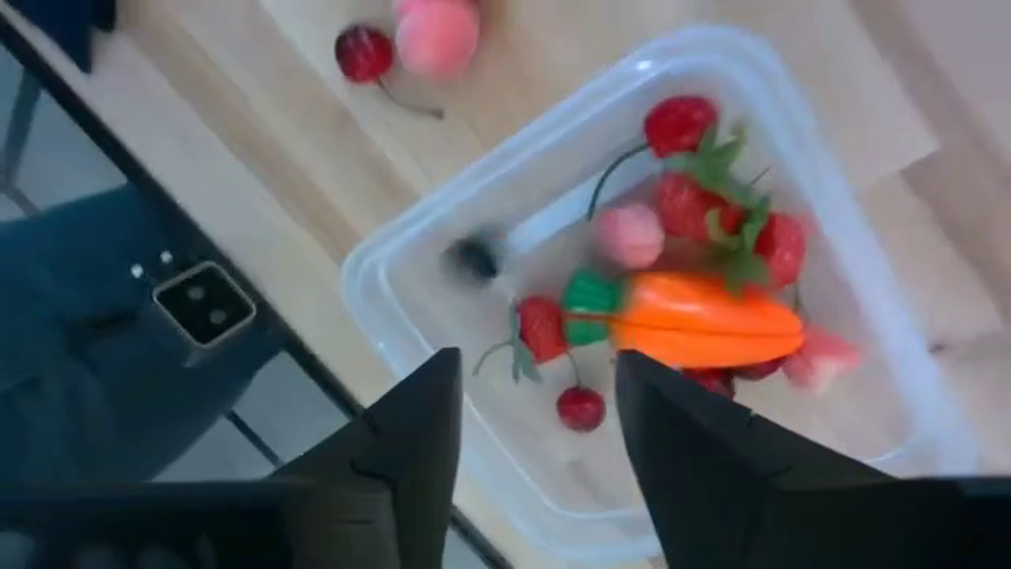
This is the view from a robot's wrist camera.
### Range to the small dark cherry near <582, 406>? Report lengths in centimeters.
26

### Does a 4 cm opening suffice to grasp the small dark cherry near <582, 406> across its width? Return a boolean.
True

